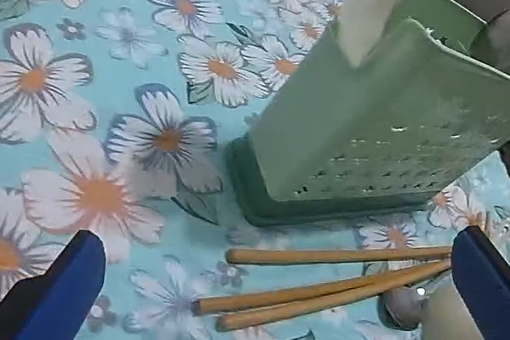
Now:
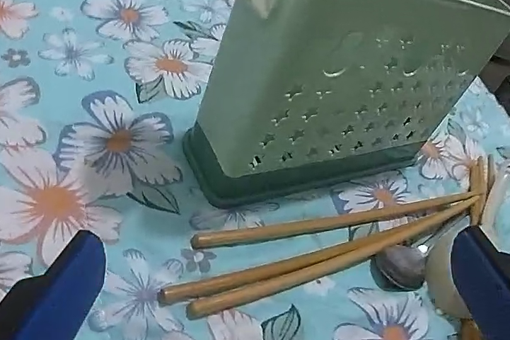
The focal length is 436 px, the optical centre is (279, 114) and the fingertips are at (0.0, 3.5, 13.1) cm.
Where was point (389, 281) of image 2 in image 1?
[392, 319]
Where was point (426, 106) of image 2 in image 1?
[454, 163]
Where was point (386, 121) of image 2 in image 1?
[418, 171]
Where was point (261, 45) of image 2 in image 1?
[344, 92]
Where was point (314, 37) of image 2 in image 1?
[396, 97]
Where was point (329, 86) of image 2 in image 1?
[389, 138]
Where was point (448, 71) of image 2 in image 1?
[483, 137]
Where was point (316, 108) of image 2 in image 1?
[370, 154]
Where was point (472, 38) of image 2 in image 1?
out of view
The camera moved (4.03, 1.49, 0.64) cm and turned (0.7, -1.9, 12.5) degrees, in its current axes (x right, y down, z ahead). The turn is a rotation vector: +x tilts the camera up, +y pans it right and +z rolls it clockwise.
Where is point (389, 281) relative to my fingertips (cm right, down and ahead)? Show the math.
Match in image 1: (392, 319)
Lens distortion: too large to triangulate
Depth by eye ~ 23.1 cm
Right of the camera ~ 6.3 cm
Down from the camera ~ 9.6 cm
Offset = (right, down, depth) - fingertips = (6.3, 9.6, 23.1) - (0.0, 3.5, 13.1) = (6.3, 6.1, 10.0) cm
Would the fingertips close on that exact spot? no
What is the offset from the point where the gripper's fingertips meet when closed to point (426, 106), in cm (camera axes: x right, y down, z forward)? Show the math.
Match in image 1: (454, 163)
Lens distortion: too large to triangulate
Depth by eye ~ 27.8 cm
Right of the camera ~ 9.8 cm
Down from the camera ~ -0.5 cm
Offset = (right, down, depth) - fingertips = (9.8, -0.5, 27.8) - (0.0, 3.5, 13.1) = (9.8, -4.0, 14.7) cm
Would the fingertips close on that exact spot? no
